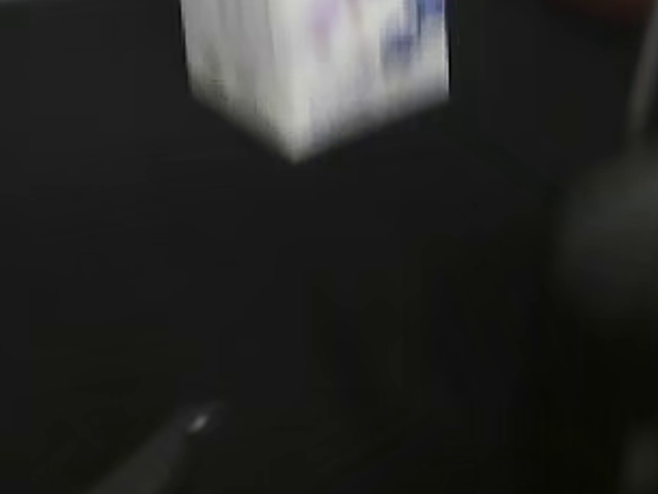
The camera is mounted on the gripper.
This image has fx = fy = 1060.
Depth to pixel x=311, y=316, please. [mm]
The camera is 203 mm from pixel x=311, y=316.
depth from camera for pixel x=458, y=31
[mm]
It's roughly 320 mm from the lens.
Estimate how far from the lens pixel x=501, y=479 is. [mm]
Close to 165 mm.
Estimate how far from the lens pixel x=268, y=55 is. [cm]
The camera is 25.6 cm from pixel x=268, y=55.
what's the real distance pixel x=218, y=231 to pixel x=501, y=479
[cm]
Around 9.1 cm, point to point.
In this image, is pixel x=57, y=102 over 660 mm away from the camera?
No
